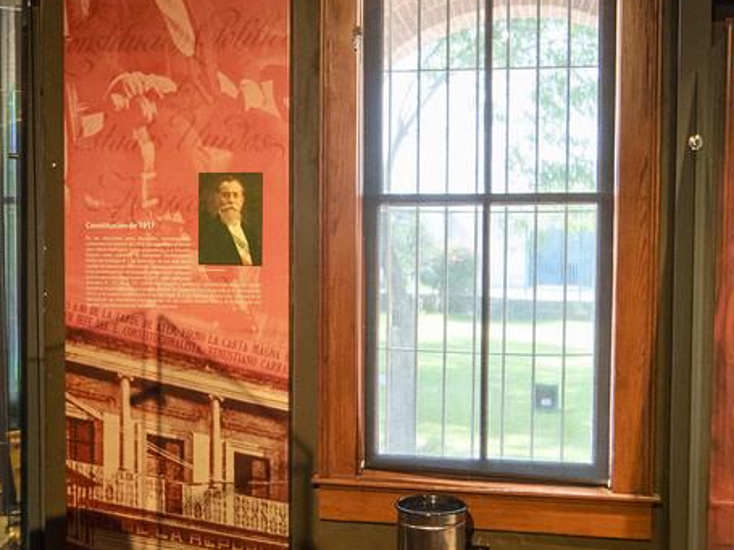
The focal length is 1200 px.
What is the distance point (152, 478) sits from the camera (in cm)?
449

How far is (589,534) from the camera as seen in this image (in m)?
4.22

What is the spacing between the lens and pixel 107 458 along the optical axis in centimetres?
454

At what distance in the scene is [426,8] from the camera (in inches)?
174

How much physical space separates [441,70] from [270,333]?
1.12m

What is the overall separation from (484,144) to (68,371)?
1.79 meters

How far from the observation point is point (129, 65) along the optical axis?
4563 mm

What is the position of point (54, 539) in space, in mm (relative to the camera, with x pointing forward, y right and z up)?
(4629, -1235, -1043)

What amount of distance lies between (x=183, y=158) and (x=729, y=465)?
90.1 inches

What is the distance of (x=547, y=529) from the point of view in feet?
13.9

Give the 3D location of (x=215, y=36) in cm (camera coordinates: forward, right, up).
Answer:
(449, -56, 86)

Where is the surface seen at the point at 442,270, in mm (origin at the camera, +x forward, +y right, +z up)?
(4400, 273, 10)

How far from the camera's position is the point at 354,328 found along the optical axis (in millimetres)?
4388

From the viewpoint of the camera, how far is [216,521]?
444cm

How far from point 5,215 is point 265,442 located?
106 inches

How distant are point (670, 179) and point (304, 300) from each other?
53.5 inches

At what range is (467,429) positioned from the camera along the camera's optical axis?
4.38 meters

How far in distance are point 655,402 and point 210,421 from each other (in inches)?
63.6
